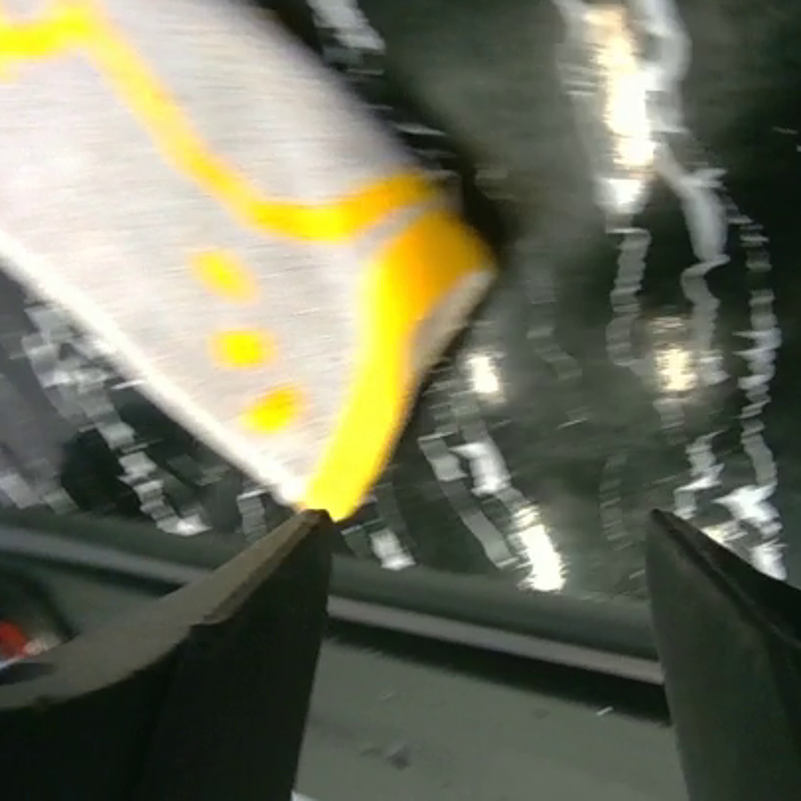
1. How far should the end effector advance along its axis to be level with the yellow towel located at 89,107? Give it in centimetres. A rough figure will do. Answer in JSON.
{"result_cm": 10}
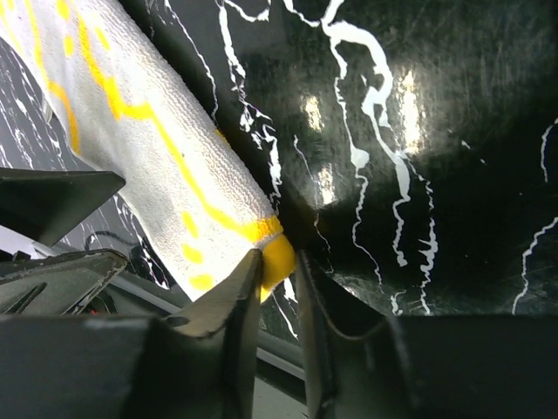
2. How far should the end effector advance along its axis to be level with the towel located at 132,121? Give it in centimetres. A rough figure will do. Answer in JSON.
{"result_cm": 8}
